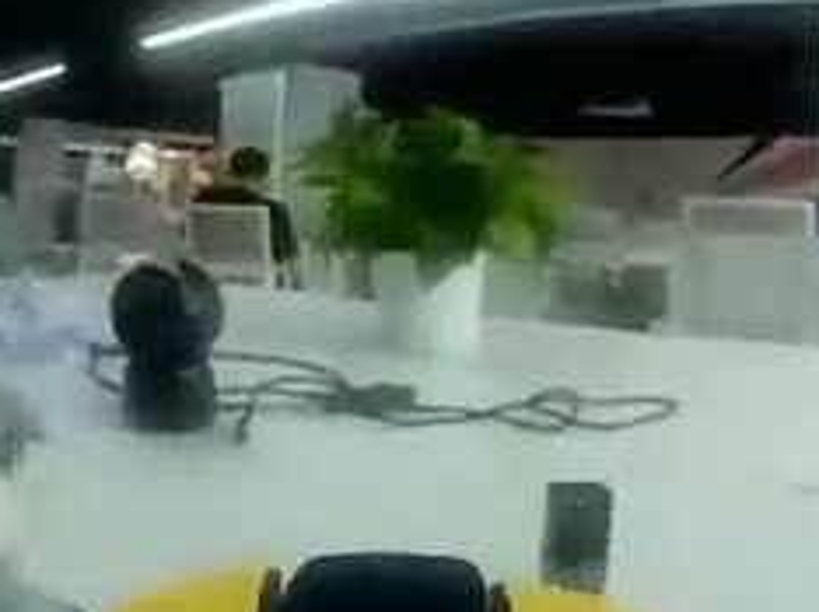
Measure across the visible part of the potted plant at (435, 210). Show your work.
True span ≈ 23.9 cm
Edge pixels: (364, 262), (523, 147)
Span in the image = √((523 - 364)² + (262 - 147)²) = 196 px
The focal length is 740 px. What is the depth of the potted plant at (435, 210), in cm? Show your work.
Depth = focal length · true span / span in the image = 740 · 23.9 / 196 = 90.2 cm
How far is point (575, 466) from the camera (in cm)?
52.4
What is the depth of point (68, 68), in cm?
512.4
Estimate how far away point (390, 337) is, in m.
0.971
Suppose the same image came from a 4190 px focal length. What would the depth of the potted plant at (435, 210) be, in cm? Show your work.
Depth = focal length · true span / span in the image = 4190 · 23.9 / 196 = 510.9 cm
